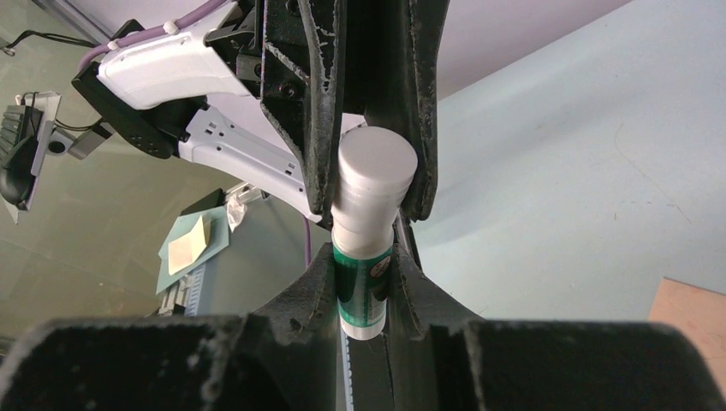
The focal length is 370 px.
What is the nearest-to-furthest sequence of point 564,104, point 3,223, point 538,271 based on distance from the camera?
point 538,271
point 564,104
point 3,223

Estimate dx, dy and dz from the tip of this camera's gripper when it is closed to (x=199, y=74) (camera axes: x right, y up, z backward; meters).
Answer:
(-0.136, 0.126, -0.150)

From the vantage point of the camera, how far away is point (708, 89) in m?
0.458

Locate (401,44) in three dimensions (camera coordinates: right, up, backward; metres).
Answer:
(0.010, 0.044, -0.100)

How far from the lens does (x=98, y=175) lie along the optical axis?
117.0cm

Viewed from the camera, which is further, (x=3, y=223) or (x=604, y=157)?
(x=3, y=223)

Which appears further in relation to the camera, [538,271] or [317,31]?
[538,271]

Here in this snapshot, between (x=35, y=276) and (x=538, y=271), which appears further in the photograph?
(x=35, y=276)

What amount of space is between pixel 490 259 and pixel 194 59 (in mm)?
405

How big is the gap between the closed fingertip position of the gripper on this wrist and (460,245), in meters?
0.399

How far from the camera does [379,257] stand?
11.2 centimetres

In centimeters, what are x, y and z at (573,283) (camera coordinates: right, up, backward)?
(23.9, -8.8, -42.1)

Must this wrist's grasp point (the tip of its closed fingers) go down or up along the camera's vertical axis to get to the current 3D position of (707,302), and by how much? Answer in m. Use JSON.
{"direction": "down", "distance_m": 0.075}

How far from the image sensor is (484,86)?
66.5 cm

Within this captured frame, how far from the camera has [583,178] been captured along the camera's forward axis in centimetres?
48.0

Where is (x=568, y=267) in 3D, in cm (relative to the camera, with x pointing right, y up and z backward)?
(24.0, -7.1, -43.2)

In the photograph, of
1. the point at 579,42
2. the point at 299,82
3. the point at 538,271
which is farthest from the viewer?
the point at 579,42

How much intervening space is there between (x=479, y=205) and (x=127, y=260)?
1.423 m

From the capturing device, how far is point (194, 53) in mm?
278

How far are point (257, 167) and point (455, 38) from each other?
45.1 cm

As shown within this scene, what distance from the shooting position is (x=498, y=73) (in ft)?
2.178

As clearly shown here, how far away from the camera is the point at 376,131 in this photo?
0.298 feet

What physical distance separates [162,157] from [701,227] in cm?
59.4

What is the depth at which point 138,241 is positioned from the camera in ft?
4.510

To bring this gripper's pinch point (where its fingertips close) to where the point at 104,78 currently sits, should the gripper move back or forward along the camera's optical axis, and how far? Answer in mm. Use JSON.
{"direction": "forward", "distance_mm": 196}

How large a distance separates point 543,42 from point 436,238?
0.438m

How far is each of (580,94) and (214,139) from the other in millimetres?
523
